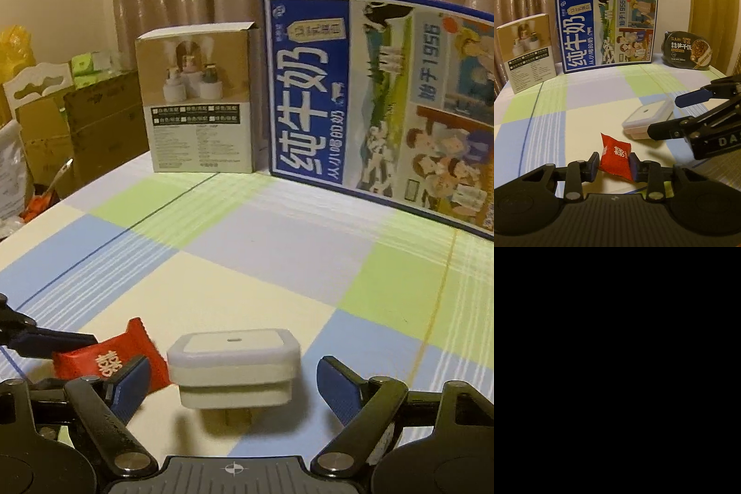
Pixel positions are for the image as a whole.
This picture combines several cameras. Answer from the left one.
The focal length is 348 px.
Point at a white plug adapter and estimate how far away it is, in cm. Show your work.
Pixel: (235, 366)
Endpoints: (170, 374), (299, 366)
Span in the image = sqrt((299 - 170)**2 + (374 - 366)**2) = 129 px
Real span ~ 6.0 cm
Depth = focal length * real span / span in the image = 348 * 6.0 / 129 = 16.2 cm
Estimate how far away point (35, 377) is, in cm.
20.9
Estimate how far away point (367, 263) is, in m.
0.279
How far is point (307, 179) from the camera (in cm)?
38.3
